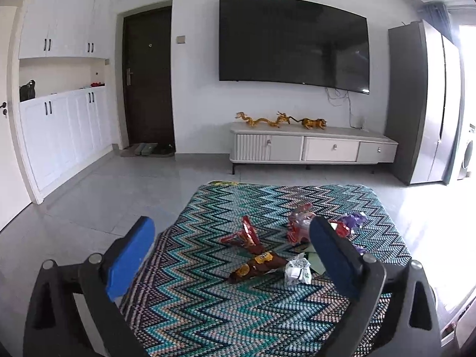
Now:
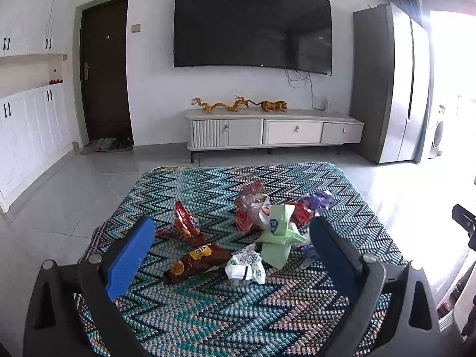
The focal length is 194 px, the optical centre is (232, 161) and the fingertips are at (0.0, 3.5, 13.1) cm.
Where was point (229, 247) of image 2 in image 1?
[282, 255]
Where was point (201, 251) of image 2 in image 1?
[264, 256]
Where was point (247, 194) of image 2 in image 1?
[299, 212]
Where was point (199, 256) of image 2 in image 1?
[262, 260]
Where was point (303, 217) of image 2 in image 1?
[342, 233]
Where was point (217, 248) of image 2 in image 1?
[275, 255]
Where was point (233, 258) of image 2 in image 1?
[290, 262]
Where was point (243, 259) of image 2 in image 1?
[297, 263]
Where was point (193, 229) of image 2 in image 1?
[256, 239]
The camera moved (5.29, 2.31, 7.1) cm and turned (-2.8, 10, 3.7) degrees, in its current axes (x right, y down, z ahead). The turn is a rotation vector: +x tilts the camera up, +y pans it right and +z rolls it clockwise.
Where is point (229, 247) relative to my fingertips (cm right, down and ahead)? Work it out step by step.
Match in image 1: (282, 255)
Lens distortion: too large to triangulate
Depth ≈ 29.8 cm
Right of the camera ≈ -0.4 cm
Down from the camera ≈ 14.2 cm
Offset = (right, down, depth) - fingertips = (-0.4, 14.2, 29.8) - (0.0, 3.5, 13.1) = (-0.4, 10.7, 16.7) cm
Between the fingers? no
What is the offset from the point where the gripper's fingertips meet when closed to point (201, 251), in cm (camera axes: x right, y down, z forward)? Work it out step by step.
Match in image 1: (264, 256)
Lens distortion: too large to triangulate
Depth ≈ 23.8 cm
Right of the camera ≈ -4.1 cm
Down from the camera ≈ 12.0 cm
Offset = (right, down, depth) - fingertips = (-4.1, 12.0, 23.8) - (0.0, 3.5, 13.1) = (-4.1, 8.5, 10.7) cm
Between the fingers? no
